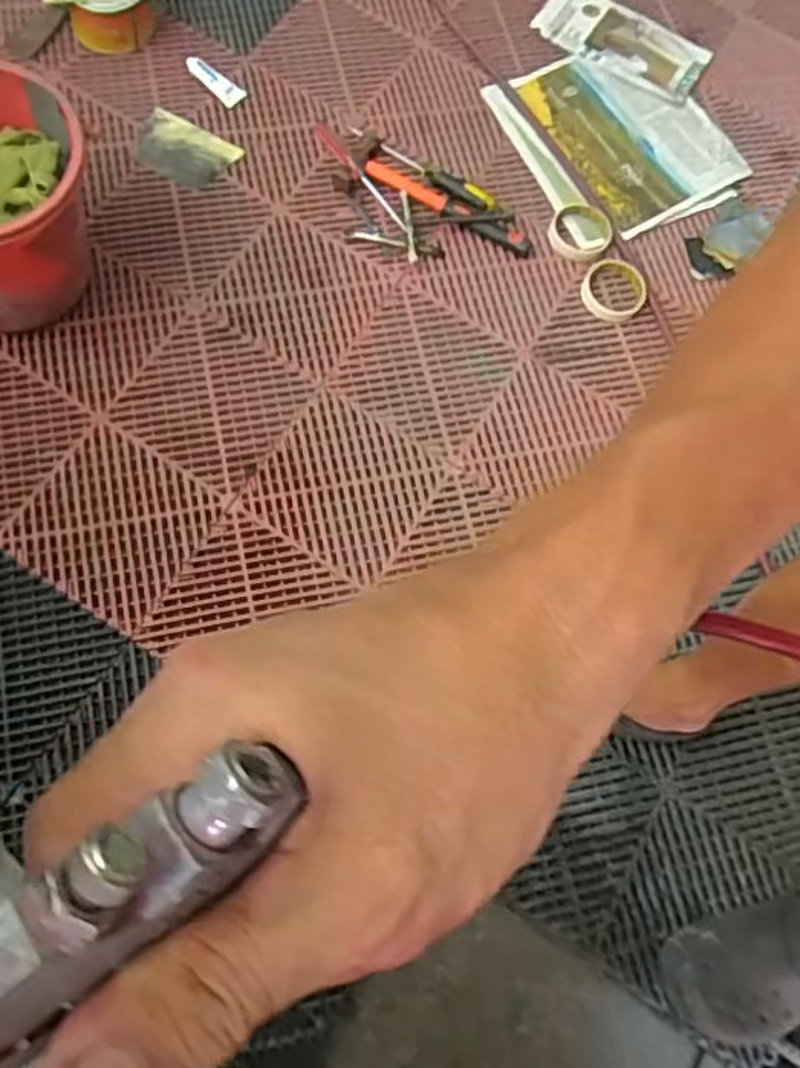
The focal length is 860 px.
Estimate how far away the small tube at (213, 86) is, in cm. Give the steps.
Opposite edges: (185, 61), (244, 102)
True size ≈ 10.9 cm
Size in pixels = √((244 - 185)² + (102 - 61)²) = 72 px
Depth = focal length × true size / size in pixels = 860 × 10.9 / 72 = 130.2 cm
